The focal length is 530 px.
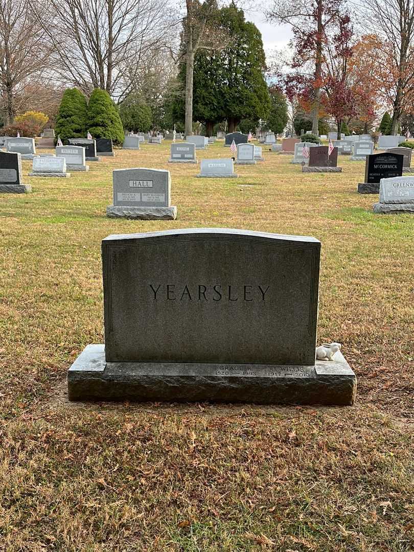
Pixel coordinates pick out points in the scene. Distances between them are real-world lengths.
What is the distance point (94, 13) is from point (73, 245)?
3379cm

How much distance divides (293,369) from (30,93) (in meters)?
43.2

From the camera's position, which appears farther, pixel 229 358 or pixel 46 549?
pixel 229 358

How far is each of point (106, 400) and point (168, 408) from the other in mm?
430

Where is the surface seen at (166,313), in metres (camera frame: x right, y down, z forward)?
(-0.27, 0.25, 3.54)

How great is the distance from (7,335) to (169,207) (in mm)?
6574

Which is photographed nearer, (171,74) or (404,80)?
(404,80)

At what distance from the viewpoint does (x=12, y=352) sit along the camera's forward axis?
430 cm

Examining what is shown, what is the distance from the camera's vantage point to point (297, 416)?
3.39 meters

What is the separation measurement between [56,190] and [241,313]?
12.5m

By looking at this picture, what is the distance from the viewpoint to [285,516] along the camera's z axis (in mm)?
2486

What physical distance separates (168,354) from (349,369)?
4.02 ft

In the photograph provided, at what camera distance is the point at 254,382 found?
349 centimetres

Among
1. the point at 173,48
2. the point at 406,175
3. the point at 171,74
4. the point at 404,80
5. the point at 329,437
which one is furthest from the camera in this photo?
the point at 171,74

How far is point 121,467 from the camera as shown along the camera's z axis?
9.32 feet

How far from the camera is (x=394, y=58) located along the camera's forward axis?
106 ft

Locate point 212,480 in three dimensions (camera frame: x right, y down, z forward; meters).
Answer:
(0.03, 1.07, 2.75)

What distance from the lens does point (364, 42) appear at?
34344 millimetres

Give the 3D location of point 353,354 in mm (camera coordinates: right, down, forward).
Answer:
(1221, 654, 4402)

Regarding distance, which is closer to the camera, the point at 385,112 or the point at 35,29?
the point at 35,29

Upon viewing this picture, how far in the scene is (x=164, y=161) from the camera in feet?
87.4

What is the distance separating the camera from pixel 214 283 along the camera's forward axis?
351 cm

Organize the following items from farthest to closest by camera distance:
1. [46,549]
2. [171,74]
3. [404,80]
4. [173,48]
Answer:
1. [171,74]
2. [173,48]
3. [404,80]
4. [46,549]
